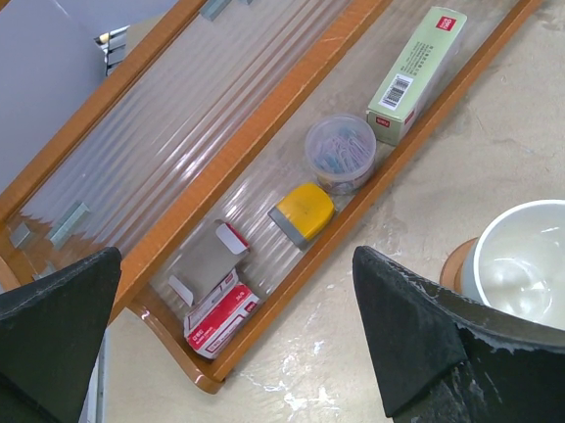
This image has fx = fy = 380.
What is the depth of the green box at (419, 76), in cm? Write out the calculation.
Actual size: about 3.8 cm
Edges: (395, 62), (433, 84)
Size in pixels = sqrt((433 - 395)^2 + (84 - 62)^2) = 44 px
Distance = focal length * actual size / size in pixels = 380 * 3.8 / 44 = 32.8 cm
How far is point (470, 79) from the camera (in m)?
0.339
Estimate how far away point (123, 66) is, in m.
0.293
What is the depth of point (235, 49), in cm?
26.9
